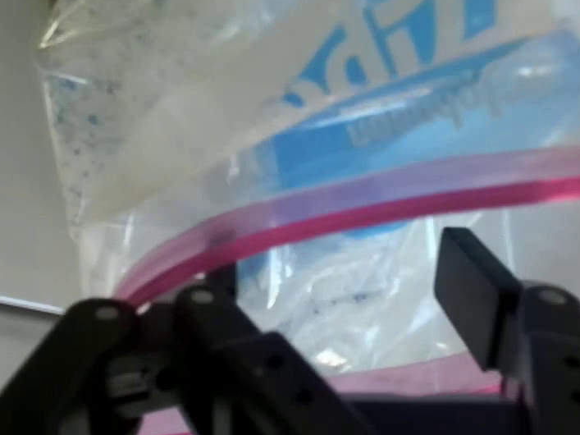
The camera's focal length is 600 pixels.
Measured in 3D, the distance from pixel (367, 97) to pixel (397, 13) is 2.8 cm.
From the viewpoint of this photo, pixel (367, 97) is 20.1 cm away.
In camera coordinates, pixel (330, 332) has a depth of 23.6 cm.
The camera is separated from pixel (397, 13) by 19.9 cm.
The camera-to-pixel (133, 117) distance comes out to 17.9 cm.
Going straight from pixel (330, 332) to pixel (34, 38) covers 14.9 cm.
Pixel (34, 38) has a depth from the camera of 15.9 cm.
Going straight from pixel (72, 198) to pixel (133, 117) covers 3.1 cm.
